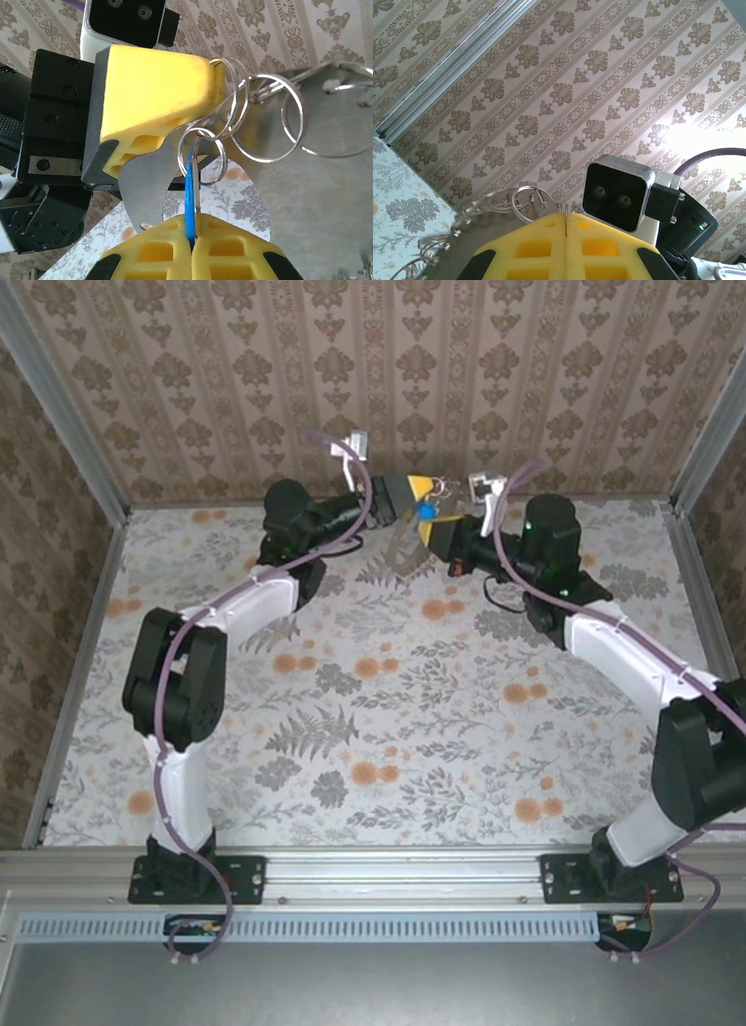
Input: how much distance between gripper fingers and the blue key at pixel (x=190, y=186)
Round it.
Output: 3 centimeters
